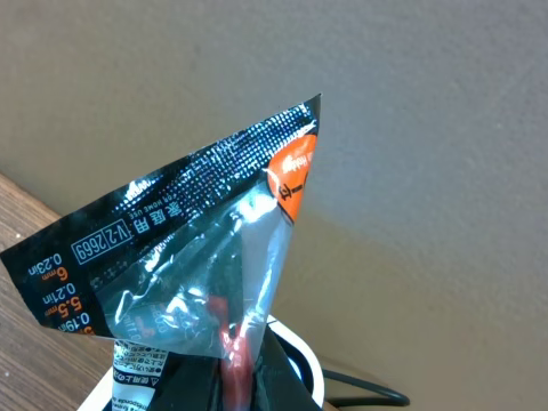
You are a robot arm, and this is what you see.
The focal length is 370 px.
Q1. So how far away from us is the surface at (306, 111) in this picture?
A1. Around 7.8 cm.

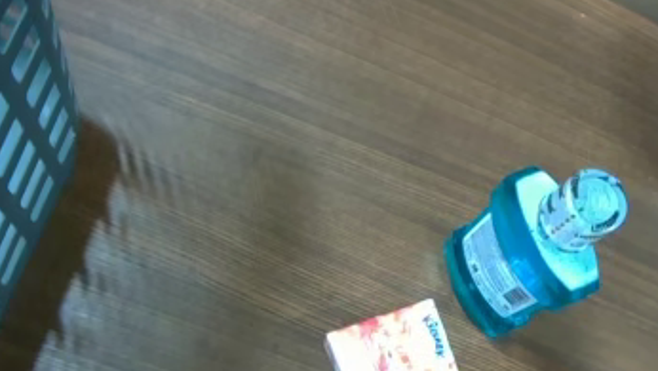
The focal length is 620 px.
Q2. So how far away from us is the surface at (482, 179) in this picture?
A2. Around 45.7 cm.

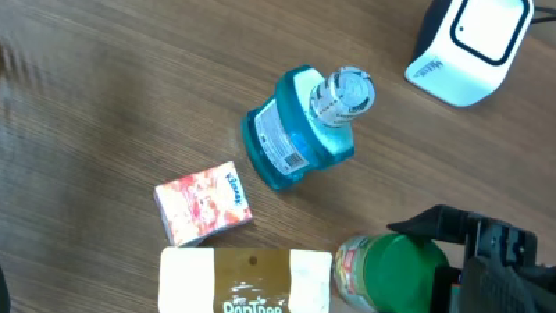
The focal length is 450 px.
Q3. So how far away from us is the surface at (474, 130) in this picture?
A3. Around 53.9 cm.

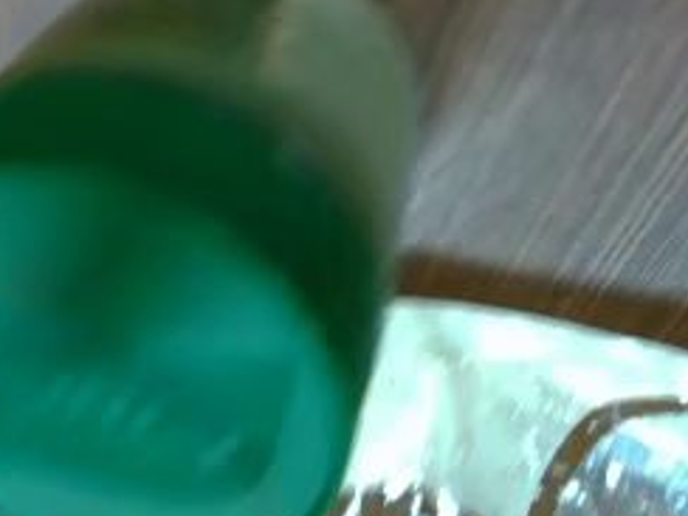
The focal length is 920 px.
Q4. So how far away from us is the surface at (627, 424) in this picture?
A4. Around 18.8 cm.

